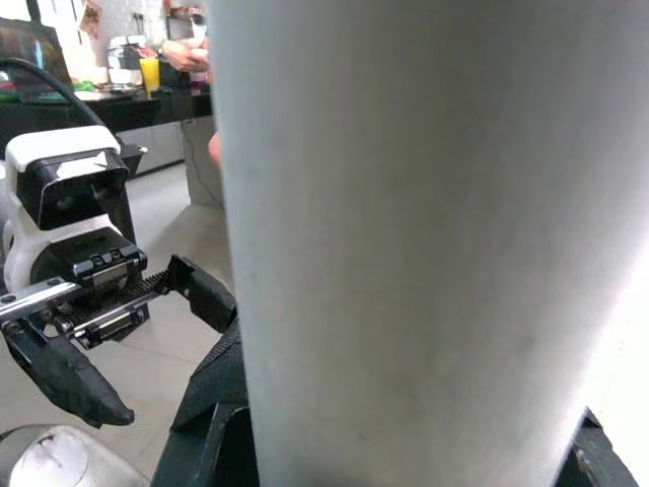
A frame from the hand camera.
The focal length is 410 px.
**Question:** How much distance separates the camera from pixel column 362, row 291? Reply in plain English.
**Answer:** The estimated depth of pixel column 362, row 291 from the camera is 4.7 cm.

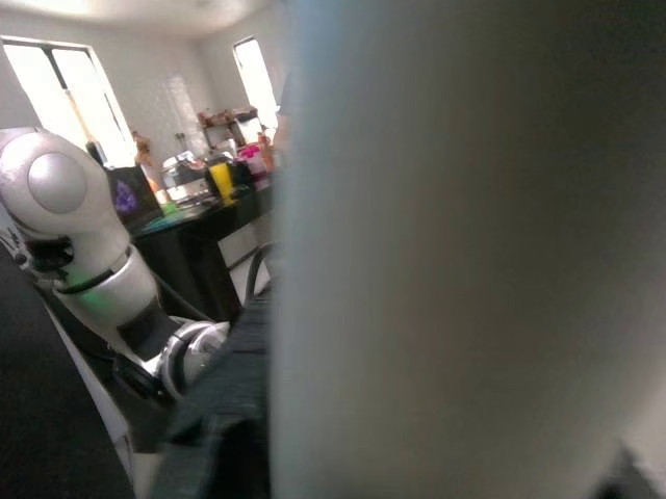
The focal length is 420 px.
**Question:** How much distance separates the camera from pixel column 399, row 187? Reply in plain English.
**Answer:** The estimated depth of pixel column 399, row 187 from the camera is 4.6 cm.

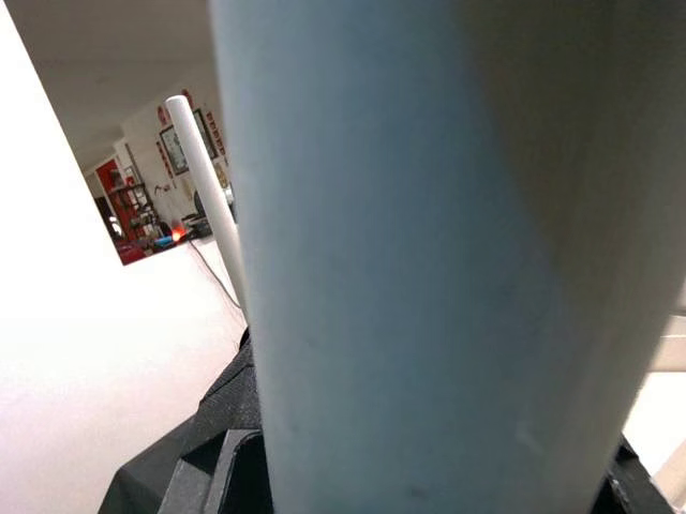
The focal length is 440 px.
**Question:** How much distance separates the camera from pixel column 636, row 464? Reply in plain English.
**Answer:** The estimated depth of pixel column 636, row 464 from the camera is 6.4 cm.

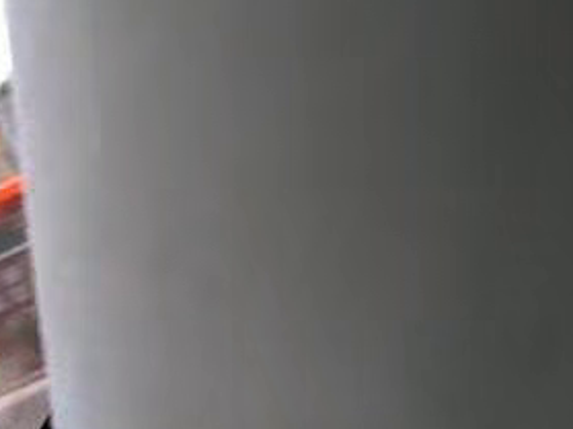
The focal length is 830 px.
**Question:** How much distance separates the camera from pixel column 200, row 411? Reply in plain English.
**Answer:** The estimated depth of pixel column 200, row 411 from the camera is 5.0 cm.

